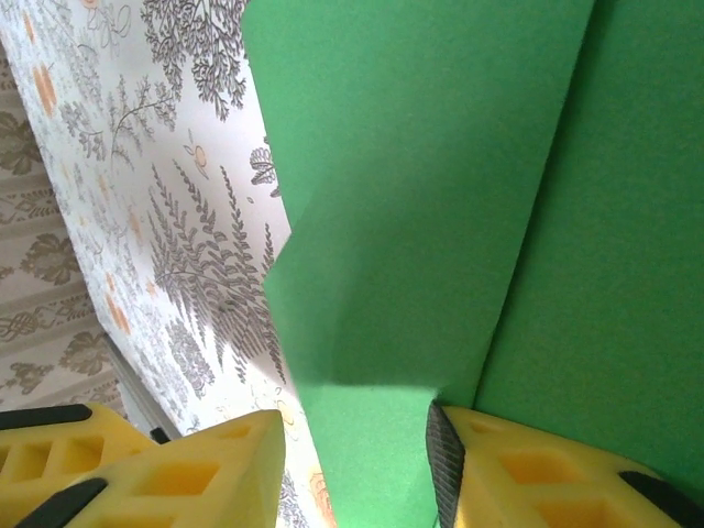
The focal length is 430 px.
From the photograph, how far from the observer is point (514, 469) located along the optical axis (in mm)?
71

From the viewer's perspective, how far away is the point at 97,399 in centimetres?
61.7

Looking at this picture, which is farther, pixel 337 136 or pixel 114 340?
pixel 114 340

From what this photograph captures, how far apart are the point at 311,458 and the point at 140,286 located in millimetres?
195

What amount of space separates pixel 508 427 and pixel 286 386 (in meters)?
0.097

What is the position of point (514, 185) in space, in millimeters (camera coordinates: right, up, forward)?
(24, 12, 64)

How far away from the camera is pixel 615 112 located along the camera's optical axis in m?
0.052

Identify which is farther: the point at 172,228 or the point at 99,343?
the point at 99,343

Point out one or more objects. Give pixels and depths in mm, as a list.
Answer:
- paper (440,198): 73 mm

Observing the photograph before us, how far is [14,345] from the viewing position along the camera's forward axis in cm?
53.4

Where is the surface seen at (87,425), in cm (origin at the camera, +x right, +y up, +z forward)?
(-7.8, -4.7, 12.4)

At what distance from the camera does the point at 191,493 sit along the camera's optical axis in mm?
71

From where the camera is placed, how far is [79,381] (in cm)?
59.5

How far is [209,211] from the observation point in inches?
6.28

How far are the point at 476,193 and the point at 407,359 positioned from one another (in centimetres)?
3.9

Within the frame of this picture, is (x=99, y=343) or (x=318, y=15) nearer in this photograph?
(x=318, y=15)

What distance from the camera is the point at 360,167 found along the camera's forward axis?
0.085 meters

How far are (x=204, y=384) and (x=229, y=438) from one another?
7.36 inches
